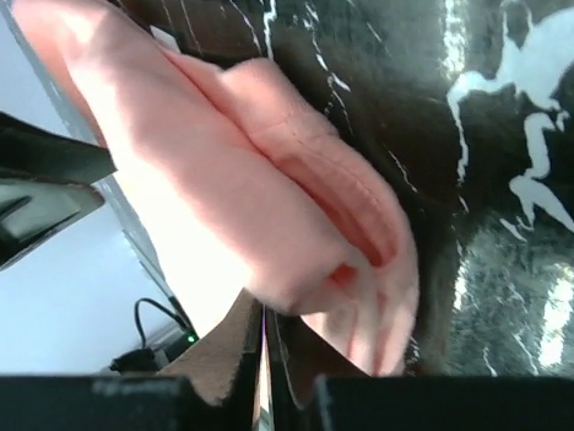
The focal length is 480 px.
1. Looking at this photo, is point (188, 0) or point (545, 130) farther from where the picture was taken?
Point (188, 0).
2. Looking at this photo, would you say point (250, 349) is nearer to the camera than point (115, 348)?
Yes.
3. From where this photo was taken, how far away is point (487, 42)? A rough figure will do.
0.08 m.
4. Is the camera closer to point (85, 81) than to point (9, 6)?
Yes.
